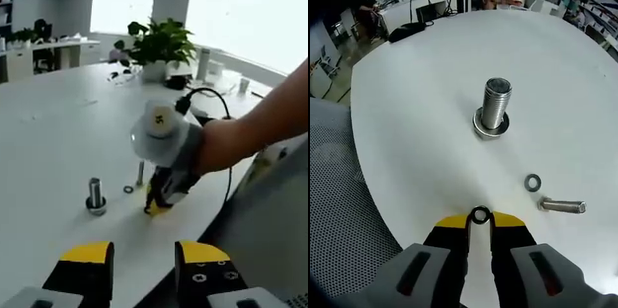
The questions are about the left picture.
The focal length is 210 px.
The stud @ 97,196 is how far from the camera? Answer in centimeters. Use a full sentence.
Relative to the camera, the stud @ 97,196 sits at a depth of 32.4 centimeters.
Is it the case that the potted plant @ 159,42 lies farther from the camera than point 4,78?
No.
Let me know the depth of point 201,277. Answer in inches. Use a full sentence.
In this image, the depth of point 201,277 is roughly 3.0 inches.
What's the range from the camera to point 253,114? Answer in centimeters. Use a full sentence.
Measured from the camera, point 253,114 is 22.5 centimeters away.
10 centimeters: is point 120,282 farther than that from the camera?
Yes.
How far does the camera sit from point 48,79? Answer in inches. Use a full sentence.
The depth of point 48,79 is 38.2 inches.
